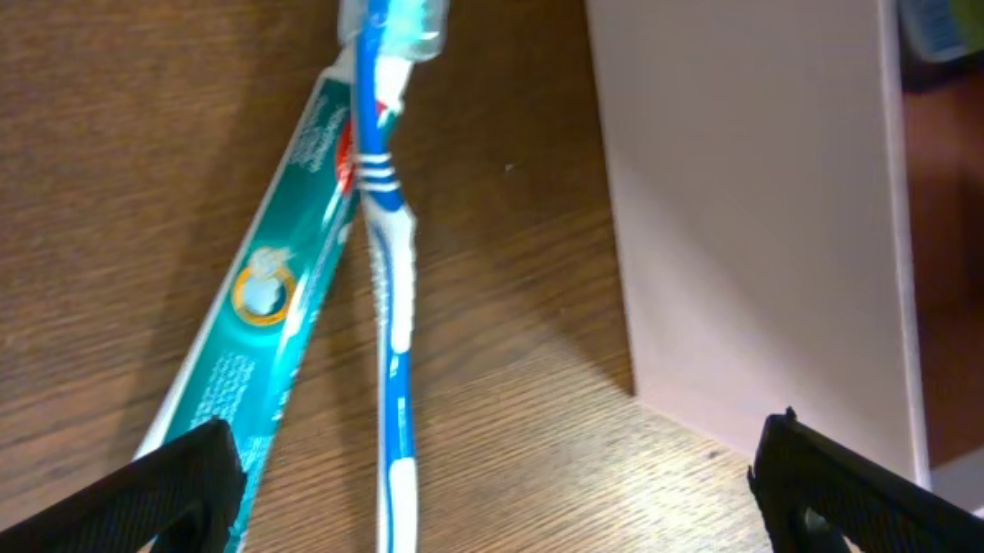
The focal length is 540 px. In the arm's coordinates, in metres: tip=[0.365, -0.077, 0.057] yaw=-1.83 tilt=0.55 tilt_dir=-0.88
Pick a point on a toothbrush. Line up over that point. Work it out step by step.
Toothbrush: at (394, 290)
Going straight down, the gripper lands at: (419, 365)
Offset right in the image ≈ -0.011 m
Offset up in the image ≈ 0.024 m
Image right, in the arm's axes = (cos(yaw), sin(yaw)) = (cos(-1.83), sin(-1.83)) = (-0.256, -0.967)
Image up, in the arm's axes = (-sin(yaw), cos(yaw)) = (0.967, -0.256)
Move = offset right × image right + offset up × image up = -0.011 × (-0.256, -0.967) + 0.024 × (0.967, -0.256) = (0.026, 0.004) m
New position = tip + move = (0.365, -0.077) + (0.026, 0.004) = (0.391, -0.073) m
Distance to move = √(0.026² + 0.004²) = 0.026 m
Lined up to begin with (within 0.02 m)? 0.026 ≥ 0.02, so no
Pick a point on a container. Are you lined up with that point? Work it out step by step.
Container: at (747, 191)
Going straight down, the gripper lands at: (419, 365)
Offset right in the image ≈ 0.067 m
Offset up in the image ≈ 0.050 m
Image right, in the arm's axes = (cos(yaw), sin(yaw)) = (cos(-1.83), sin(-1.83)) = (-0.256, -0.967)
Image up, in the arm's axes = (-sin(yaw), cos(yaw)) = (0.967, -0.256)
Move = offset right × image right + offset up × image up = 0.067 × (-0.256, -0.967) + 0.050 × (0.967, -0.256) = (0.031, -0.078) m
New position = tip + move = (0.365, -0.077) + (0.031, -0.078) = (0.396, -0.155) m
Distance to move = √(0.031² + (-0.078)²) = 0.084 m
Lined up (within 0.02 m)? 0.084 ≥ 0.02, so no
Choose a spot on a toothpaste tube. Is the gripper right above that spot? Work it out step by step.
Toothpaste tube: at (272, 323)
Going straight down, the gripper lands at: (419, 365)
Offset right in the image ≈ -0.040 m
Offset up in the image ≈ 0.016 m
Image right, in the arm's axes = (cos(yaw), sin(yaw)) = (cos(-1.83), sin(-1.83)) = (-0.256, -0.967)
Image up, in the arm's axes = (-sin(yaw), cos(yaw)) = (0.967, -0.256)
Move = offset right × image right + offset up × image up = -0.040 × (-0.256, -0.967) + 0.016 × (0.967, -0.256) = (0.026, 0.035) m
New position = tip + move = (0.365, -0.077) + (0.026, 0.035) = (0.391, -0.042) m
Distance to move = √(0.026² + 0.035²) = 0.044 m
Lined up (within 0.02 m)? 0.044 ≥ 0.02, so no
